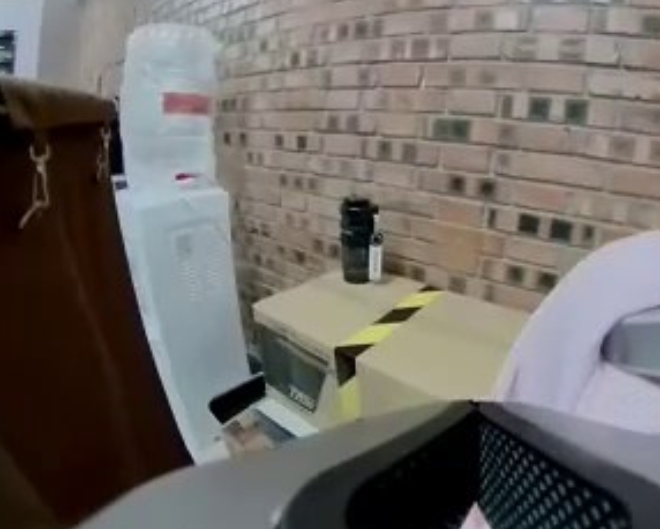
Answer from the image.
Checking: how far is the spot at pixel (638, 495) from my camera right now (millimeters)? ~41 millimeters
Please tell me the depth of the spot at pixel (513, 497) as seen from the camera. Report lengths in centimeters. ~8 centimeters
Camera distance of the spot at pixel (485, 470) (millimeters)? ~92 millimeters
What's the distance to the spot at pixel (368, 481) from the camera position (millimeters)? ~67 millimeters
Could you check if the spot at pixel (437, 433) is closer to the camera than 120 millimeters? Yes
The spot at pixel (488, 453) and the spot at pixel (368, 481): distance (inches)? ~2 inches
